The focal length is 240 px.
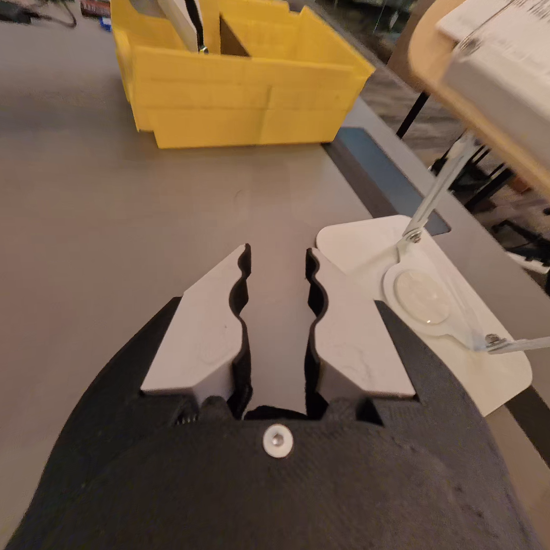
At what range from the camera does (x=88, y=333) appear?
0.609 feet

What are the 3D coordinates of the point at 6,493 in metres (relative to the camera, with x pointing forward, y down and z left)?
(0.137, 0.119, 0.147)

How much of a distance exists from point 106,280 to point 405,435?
23.3 cm

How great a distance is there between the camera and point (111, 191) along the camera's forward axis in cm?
25.7

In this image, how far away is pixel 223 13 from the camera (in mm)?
361

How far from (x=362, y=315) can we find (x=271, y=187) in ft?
0.866

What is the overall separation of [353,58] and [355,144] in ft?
0.382

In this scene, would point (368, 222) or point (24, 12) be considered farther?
point (24, 12)

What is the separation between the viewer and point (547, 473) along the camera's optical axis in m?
0.202

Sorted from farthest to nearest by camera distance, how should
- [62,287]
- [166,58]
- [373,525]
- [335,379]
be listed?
[166,58]
[62,287]
[335,379]
[373,525]

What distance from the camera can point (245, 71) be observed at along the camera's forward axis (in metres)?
0.256

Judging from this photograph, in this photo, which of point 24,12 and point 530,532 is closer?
point 530,532

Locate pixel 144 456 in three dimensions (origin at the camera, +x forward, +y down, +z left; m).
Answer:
(0.048, 0.035, 0.025)

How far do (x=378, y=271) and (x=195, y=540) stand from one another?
0.271 meters

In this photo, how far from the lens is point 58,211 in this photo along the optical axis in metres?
0.232

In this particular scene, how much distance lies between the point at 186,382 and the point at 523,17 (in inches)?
10.36

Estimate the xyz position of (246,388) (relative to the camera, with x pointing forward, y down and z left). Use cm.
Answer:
(18.7, 8.6, 2.1)

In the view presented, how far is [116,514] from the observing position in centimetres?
4.1

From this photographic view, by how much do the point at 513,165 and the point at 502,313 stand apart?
22.5cm

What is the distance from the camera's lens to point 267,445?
0.165 ft

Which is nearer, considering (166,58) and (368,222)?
(166,58)

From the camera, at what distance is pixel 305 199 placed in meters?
0.315

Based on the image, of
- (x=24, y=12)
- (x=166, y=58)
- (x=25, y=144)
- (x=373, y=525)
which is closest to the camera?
(x=373, y=525)
